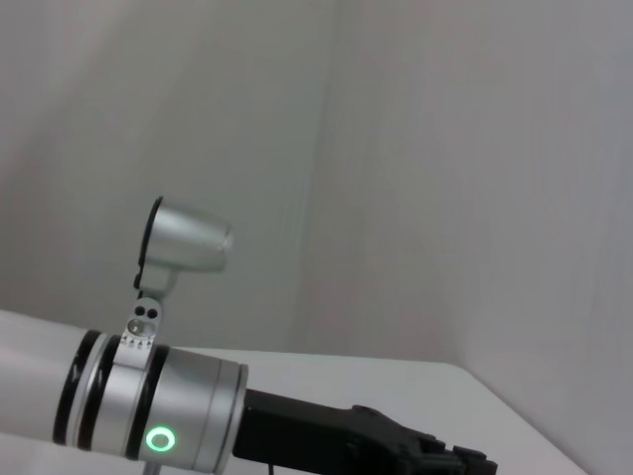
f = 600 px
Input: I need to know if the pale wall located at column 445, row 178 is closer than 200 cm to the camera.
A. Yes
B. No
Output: A
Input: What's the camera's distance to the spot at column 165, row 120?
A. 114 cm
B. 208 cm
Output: A
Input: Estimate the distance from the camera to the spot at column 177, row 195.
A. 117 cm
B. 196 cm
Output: A
